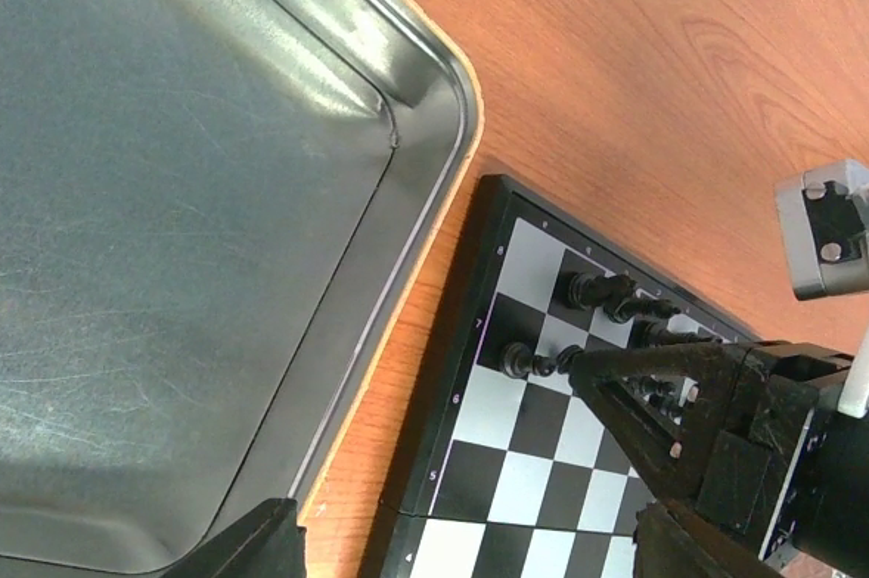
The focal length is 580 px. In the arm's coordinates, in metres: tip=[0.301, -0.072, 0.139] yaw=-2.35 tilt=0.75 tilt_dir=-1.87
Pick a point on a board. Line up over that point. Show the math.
Board: pixel (499, 561)
Going straight down, the gripper lands at: (234, 400)
Error right in the image ≈ 0.108 m
Error up in the image ≈ -0.088 m
Image right, in the arm's axes = (cos(yaw), sin(yaw)) = (cos(-2.35), sin(-2.35)) = (-0.703, -0.711)
Image up, in the arm's axes = (-sin(yaw), cos(yaw)) = (0.711, -0.703)
Move = error right × image right + error up × image up = 0.108 × (-0.703, -0.711) + (-0.088) × (0.711, -0.703) = (-0.138, -0.015) m
New position = tip + move = (0.301, -0.072) + (-0.138, -0.015) = (0.163, -0.087) m
Length of the move = √((-0.138)² + (-0.015)²) = 0.139 m
Already lined up (within 0.02 m)? 0.139 ≥ 0.02, so no
